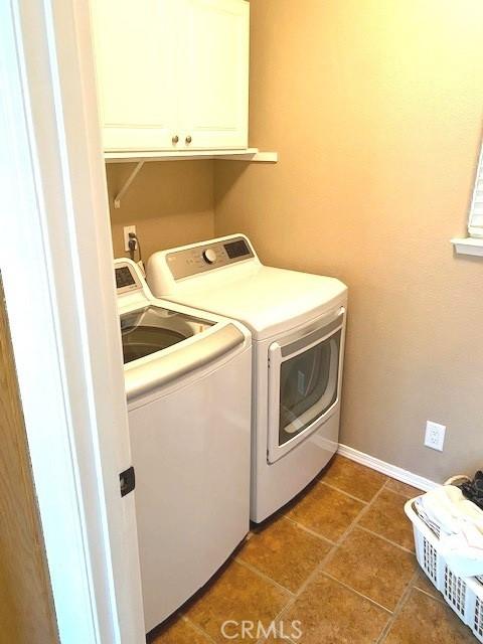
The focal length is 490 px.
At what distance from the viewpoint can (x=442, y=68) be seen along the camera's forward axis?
177cm

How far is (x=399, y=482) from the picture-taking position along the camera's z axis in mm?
2301

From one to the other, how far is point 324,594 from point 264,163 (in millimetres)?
1825

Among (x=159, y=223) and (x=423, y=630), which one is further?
(x=159, y=223)

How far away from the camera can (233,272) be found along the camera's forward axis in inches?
89.4

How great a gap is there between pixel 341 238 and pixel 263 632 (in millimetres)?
1549

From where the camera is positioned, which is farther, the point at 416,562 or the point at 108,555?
the point at 416,562

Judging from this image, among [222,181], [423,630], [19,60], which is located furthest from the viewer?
[222,181]

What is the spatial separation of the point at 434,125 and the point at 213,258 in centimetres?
103

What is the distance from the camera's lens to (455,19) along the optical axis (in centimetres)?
170

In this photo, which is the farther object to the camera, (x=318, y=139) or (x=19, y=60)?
(x=318, y=139)

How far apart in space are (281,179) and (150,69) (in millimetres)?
826

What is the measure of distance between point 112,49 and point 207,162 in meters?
0.99

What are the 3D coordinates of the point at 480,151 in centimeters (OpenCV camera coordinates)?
(85, -61, 176)

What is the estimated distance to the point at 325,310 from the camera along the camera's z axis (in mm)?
1972

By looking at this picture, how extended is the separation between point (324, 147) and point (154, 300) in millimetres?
986

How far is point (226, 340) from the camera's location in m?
1.56

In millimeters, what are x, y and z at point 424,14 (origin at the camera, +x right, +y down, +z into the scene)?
(653, -1099, 1764)

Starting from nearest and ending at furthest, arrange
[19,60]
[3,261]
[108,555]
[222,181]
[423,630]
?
1. [19,60]
2. [3,261]
3. [108,555]
4. [423,630]
5. [222,181]

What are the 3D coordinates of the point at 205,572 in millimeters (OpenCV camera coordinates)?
(-123, 864, 1703)

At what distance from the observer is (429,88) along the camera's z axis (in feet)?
5.97

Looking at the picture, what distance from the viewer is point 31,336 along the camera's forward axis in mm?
691

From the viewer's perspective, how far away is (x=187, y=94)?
184 centimetres
